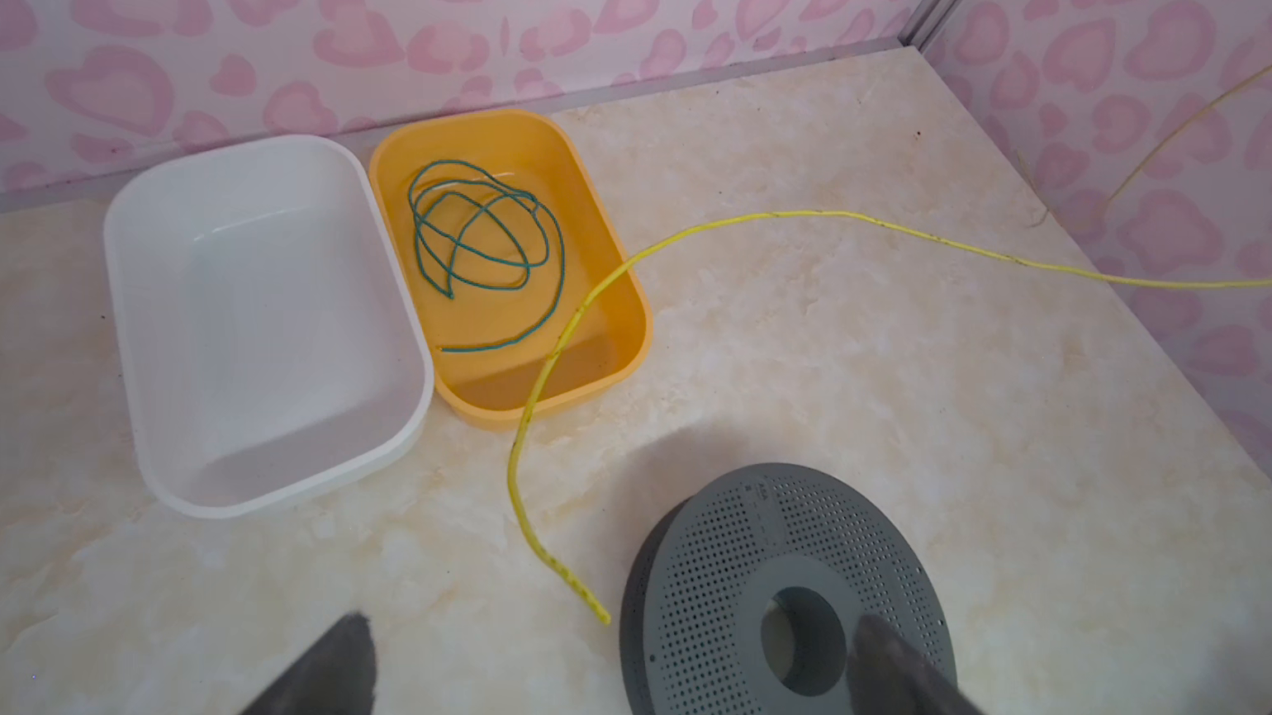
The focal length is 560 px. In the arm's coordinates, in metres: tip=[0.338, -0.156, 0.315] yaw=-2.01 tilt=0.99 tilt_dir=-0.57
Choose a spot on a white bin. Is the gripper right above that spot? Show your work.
White bin: pixel (263, 314)
Spot straight below the gripper: (508, 661)
Error right in the image ~ -0.197 m
Error up in the image ~ 0.216 m
Image right, in the arm's axes = (cos(yaw), sin(yaw)) = (cos(-2.01), sin(-2.01)) = (-0.425, -0.905)
Image up, in the arm's axes = (-sin(yaw), cos(yaw)) = (0.905, -0.425)
Move = error right * image right + error up * image up = -0.197 * (-0.425, -0.905) + 0.216 * (0.905, -0.425) = (0.279, 0.086) m
Goal = tip + move = (0.338, -0.156) + (0.279, 0.086) = (0.617, -0.070) m
Length of the move = sqrt(0.279**2 + 0.086**2) = 0.292 m
Lined up (within 0.02 m)? 0.292 >= 0.02, so no
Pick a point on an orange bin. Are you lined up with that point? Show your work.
Orange bin: pixel (486, 411)
Spot straight below the gripper: (508, 661)
Error right in the image ~ -0.027 m
Error up in the image ~ 0.131 m
Image right, in the arm's axes = (cos(yaw), sin(yaw)) = (cos(-2.01), sin(-2.01)) = (-0.425, -0.905)
Image up, in the arm's axes = (-sin(yaw), cos(yaw)) = (0.905, -0.425)
Move = error right * image right + error up * image up = -0.027 * (-0.425, -0.905) + 0.131 * (0.905, -0.425) = (0.130, -0.031) m
Goal = tip + move = (0.338, -0.156) + (0.130, -0.031) = (0.468, -0.187) m
Length of the move = sqrt(0.130**2 + (-0.031)**2) = 0.134 m
Lined up (within 0.02 m)? 0.134 >= 0.02, so no
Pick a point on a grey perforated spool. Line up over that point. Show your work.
Grey perforated spool: pixel (736, 564)
Spot straight below the gripper: (508, 661)
Error right in the image ~ 0.132 m
Error up in the image ~ 0.048 m
Image right, in the arm's axes = (cos(yaw), sin(yaw)) = (cos(-2.01), sin(-2.01)) = (-0.425, -0.905)
Image up, in the arm's axes = (-sin(yaw), cos(yaw)) = (0.905, -0.425)
Move = error right * image right + error up * image up = 0.132 * (-0.425, -0.905) + 0.048 * (0.905, -0.425) = (-0.013, -0.140) m
Goal = tip + move = (0.338, -0.156) + (-0.013, -0.140) = (0.325, -0.296) m
Length of the move = sqrt((-0.013)**2 + (-0.140)**2) = 0.141 m
Lined up to begin with (within 0.02 m)? 0.141 >= 0.02, so no
